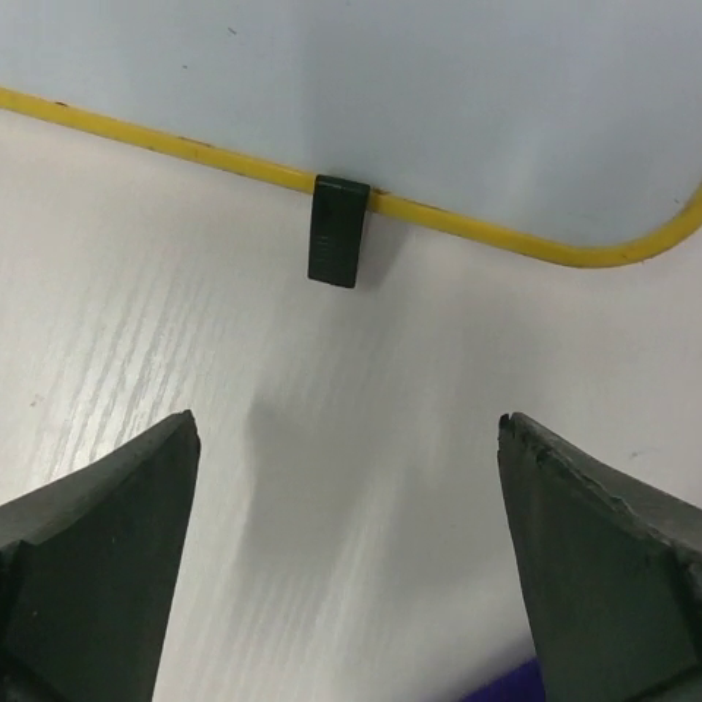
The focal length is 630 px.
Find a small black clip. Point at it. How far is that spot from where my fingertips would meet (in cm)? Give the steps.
Where the fingertips would meet: at (347, 424), depth ≈ 15.0 cm
Small black clip: at (341, 196), depth ≈ 14.9 cm
Forward = object depth - fingertip depth = 14.9 - 15.0 = -0.1 cm
Right of the fingertips ≈ -0.1 cm
Down from the fingertips ≈ -5.4 cm
Total distance = sqrt(forward^2 + right^2 + down^2) = sqrt((-0.1)^2 + (-0.1)^2 + (-5.4)^2) = 5.4 cm
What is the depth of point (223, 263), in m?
0.18
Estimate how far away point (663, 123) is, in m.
0.12
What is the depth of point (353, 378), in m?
0.18
